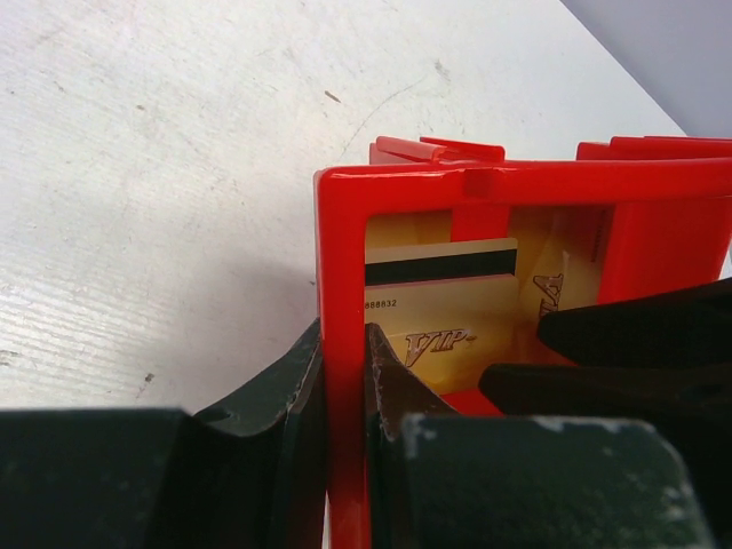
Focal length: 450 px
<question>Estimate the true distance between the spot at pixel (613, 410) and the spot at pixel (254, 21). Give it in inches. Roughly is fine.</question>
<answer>11 inches</answer>
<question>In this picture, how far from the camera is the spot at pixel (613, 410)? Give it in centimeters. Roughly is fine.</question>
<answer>13 centimeters</answer>
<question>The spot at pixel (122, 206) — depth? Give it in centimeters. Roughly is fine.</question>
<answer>21 centimeters</answer>
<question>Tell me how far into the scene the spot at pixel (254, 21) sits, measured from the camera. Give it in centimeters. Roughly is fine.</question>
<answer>28 centimeters</answer>
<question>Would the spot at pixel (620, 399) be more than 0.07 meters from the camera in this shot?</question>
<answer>yes</answer>
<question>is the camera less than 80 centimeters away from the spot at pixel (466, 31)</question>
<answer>yes</answer>
